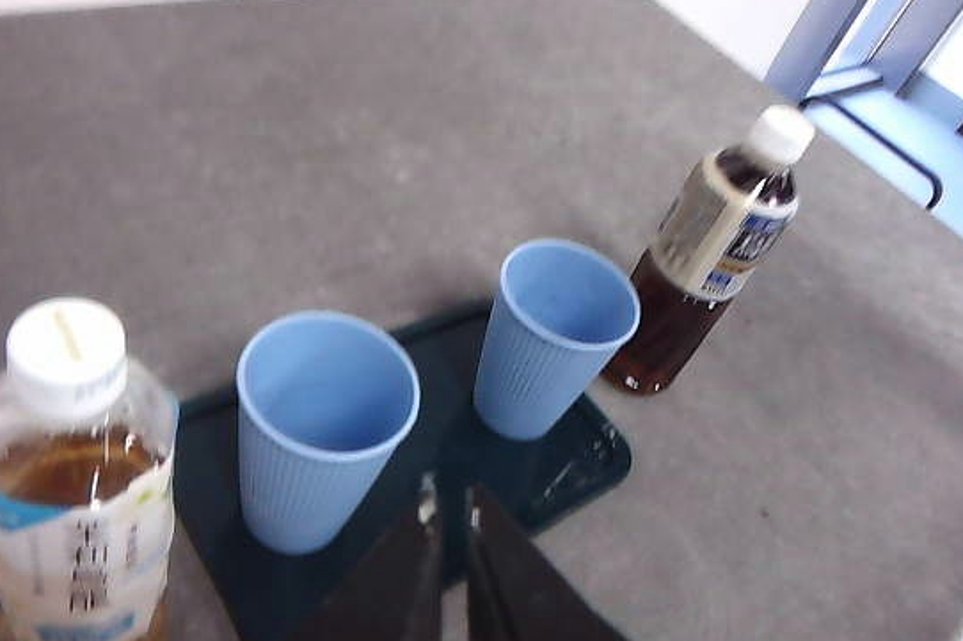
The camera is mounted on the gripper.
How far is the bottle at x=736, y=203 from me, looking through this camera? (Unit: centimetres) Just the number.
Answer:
46.1
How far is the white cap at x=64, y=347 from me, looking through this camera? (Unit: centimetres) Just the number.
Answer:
22.6
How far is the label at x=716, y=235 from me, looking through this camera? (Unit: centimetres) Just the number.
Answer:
47.7
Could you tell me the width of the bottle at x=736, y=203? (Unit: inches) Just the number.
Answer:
2.4
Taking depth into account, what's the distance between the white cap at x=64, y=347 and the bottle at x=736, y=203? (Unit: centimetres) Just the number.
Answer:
36.4
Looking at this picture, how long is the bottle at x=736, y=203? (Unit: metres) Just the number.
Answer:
0.219
